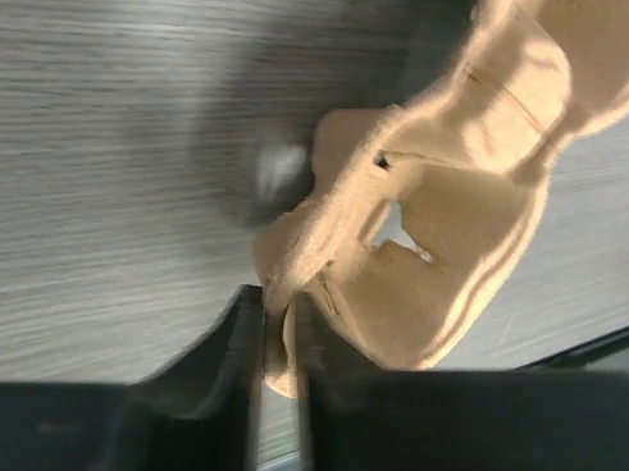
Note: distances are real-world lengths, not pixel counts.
Straight-line distance, the spot at [597, 165] to the spot at [345, 435]: 10.9 inches.
Straight-line distance, the spot at [94, 280] to the spot at [127, 96]: 2.5 inches.
Straight-line distance, the spot at [294, 132] to the spot at [106, 154]: 2.3 inches.
The image puts the spot at [294, 132] at a depth of 6.5 inches.
Looking through the camera, the spot at [345, 435] is about 1.8 inches away.
In this photo, of the spot at [127, 96] and the spot at [94, 280], the one closer to the camera is the spot at [127, 96].
The spot at [583, 278] lies at roughly 13.8 inches from the camera.
